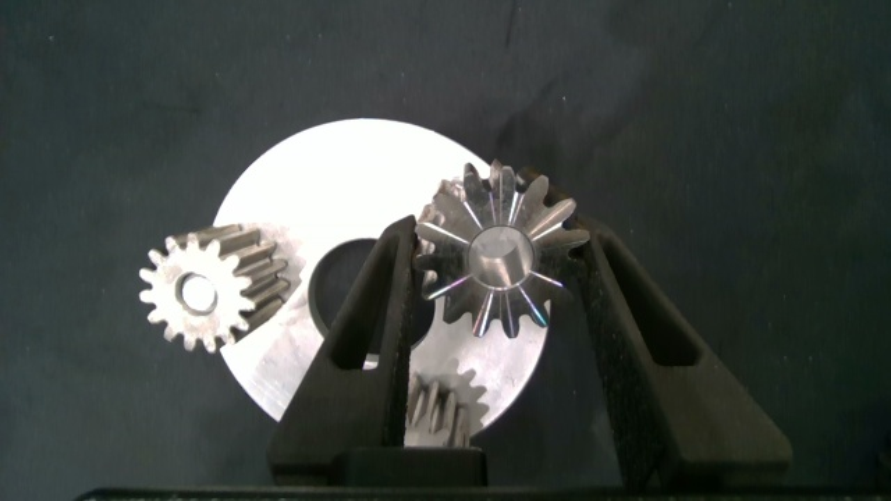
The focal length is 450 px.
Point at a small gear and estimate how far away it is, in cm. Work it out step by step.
Position in the image: (215, 280)
Endpoints: (181, 236), (245, 333)
Size in pixels = sqrt((245 - 181)**2 + (333 - 236)**2) = 116 px
Real size ~ 3.9 cm
Depth = focal length * real size / size in pixels = 450 * 3.9 / 116 = 15.1 cm
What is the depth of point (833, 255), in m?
0.17
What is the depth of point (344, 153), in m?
0.16
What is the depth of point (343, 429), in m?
0.07
